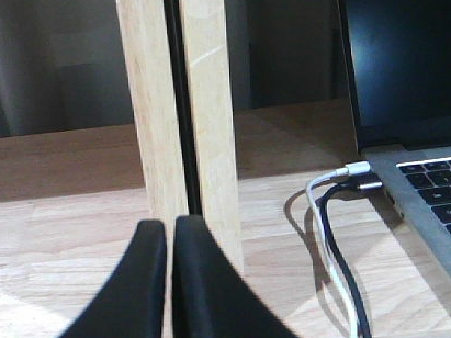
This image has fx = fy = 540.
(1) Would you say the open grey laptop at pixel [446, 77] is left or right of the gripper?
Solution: Going by the photo, right.
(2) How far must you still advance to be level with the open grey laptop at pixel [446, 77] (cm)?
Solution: It's 31.6 cm.
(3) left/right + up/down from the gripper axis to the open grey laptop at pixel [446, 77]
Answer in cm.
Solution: You'd move 22.6 cm to the right and 5.8 cm down.
